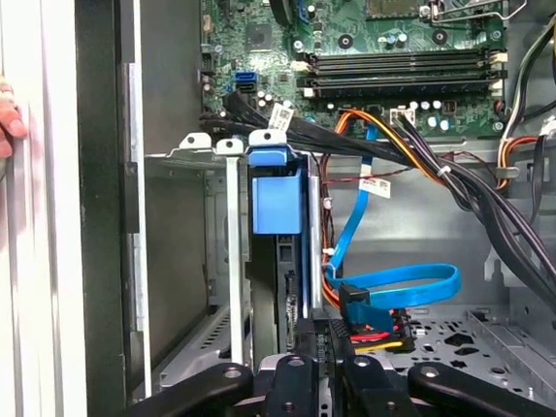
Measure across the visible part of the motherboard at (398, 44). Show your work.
Physical size ≈ 24.5 cm
Edge pixels: (202, 44), (504, 44)
Size in the image = 504 - 202 = 302 px
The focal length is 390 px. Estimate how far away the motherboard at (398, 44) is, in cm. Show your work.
Distance = focal length × physical size / size in the image = 390 × 24.5 / 302 = 31.6 cm
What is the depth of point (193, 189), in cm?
30.8
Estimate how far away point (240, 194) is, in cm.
18.6
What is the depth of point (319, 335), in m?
0.147
